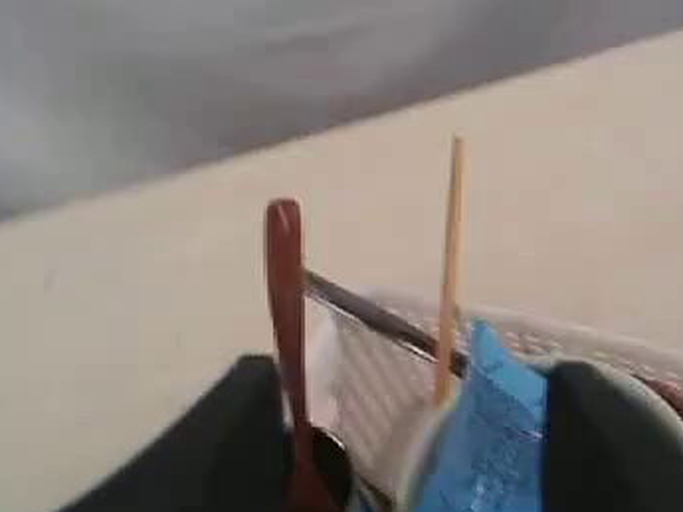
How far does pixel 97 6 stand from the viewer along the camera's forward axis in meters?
0.896

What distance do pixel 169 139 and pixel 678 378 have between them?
0.728 m

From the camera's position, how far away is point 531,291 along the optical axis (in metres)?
0.521

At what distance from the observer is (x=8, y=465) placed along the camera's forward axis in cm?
57.4

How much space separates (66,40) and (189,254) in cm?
38.1

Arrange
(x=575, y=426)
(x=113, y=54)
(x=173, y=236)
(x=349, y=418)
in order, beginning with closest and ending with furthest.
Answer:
(x=575, y=426) < (x=349, y=418) < (x=173, y=236) < (x=113, y=54)

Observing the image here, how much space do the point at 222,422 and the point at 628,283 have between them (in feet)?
1.428

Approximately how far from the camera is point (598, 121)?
1.903 ft

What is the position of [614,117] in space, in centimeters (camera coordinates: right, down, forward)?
(16.5, -8.3, 57.8)

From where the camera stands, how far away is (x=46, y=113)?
97.8 cm

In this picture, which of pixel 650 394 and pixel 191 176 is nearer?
pixel 650 394

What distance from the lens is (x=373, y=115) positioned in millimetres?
1003

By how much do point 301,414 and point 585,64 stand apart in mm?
339

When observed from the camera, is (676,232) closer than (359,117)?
Yes

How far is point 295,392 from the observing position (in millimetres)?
386

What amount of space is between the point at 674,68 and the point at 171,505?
0.563 m

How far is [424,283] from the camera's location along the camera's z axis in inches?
21.69

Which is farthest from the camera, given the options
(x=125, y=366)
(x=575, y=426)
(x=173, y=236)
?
(x=173, y=236)

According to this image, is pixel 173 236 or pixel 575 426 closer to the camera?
pixel 575 426

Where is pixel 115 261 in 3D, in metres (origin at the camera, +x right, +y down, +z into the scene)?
(-0.149, 0.003, 0.657)

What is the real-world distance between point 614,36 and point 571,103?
36.4 centimetres

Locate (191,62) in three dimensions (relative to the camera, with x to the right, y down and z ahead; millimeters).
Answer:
(-147, -190, 952)

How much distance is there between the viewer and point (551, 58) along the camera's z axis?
0.943 meters
